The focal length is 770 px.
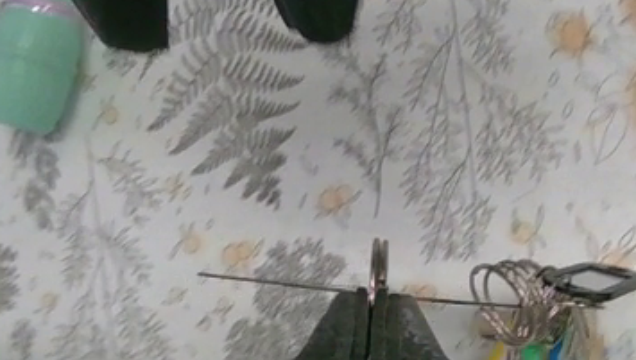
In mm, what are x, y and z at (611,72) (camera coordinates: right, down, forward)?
(127, -47, 325)

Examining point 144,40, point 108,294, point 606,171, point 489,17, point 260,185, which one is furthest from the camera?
point 108,294

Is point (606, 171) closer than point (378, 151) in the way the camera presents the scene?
Yes

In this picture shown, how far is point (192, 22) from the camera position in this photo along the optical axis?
418mm

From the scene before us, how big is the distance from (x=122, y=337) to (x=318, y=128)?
0.501 ft

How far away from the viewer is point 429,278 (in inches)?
13.67

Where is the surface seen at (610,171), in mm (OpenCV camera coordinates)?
(125, -4, 320)

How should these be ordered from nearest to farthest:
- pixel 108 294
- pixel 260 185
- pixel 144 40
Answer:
pixel 144 40, pixel 260 185, pixel 108 294

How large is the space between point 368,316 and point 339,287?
24.2 centimetres

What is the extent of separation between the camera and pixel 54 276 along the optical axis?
43.7 centimetres

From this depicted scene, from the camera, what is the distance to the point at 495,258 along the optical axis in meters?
0.34

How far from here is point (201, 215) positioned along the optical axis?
40.2cm

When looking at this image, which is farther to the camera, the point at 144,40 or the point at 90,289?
the point at 90,289

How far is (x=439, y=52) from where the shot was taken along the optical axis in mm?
359

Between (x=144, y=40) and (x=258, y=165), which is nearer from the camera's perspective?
(x=144, y=40)

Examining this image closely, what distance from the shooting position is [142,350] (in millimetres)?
407

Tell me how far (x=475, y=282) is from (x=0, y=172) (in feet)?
0.94

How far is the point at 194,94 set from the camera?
1.353 ft

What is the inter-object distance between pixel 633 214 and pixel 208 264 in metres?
0.21

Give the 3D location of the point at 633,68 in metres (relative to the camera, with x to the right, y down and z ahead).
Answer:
(0.135, -0.048, 0.321)

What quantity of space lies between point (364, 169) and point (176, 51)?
0.417 ft

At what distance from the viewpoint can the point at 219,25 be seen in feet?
1.35

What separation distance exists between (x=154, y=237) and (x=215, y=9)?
0.12m
